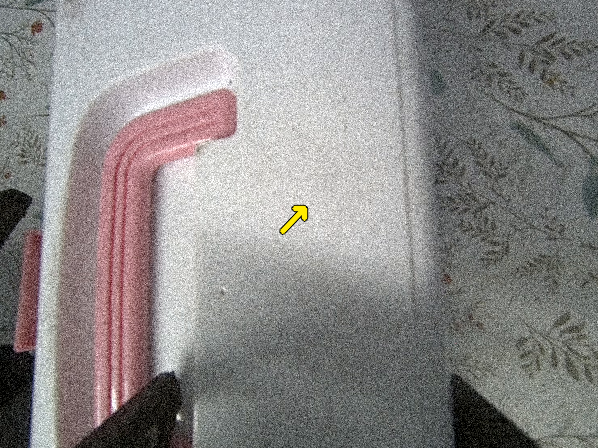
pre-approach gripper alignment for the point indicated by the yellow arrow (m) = left: 0.000 and up: 0.058
